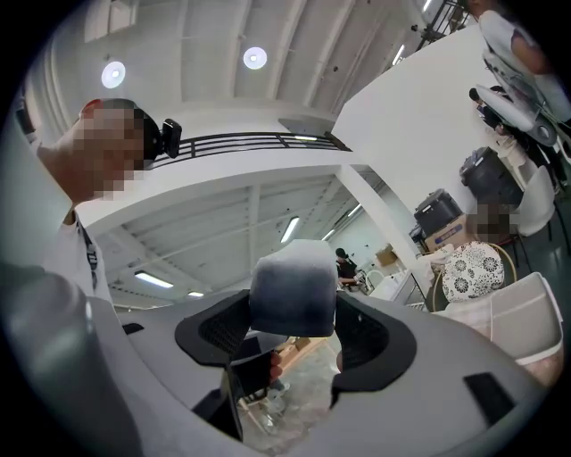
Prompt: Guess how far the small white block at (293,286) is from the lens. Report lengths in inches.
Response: The small white block at (293,286) sits about 3.6 inches away.

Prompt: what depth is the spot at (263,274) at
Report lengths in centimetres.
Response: Roughly 9.5 centimetres from the viewpoint.

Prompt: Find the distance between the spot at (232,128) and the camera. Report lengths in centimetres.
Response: About 225.5 centimetres from the camera.

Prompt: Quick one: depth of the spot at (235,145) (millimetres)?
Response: About 1686 millimetres.

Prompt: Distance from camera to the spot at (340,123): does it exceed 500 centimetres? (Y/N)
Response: N

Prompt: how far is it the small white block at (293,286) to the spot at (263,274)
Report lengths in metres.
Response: My estimate is 0.024 metres.

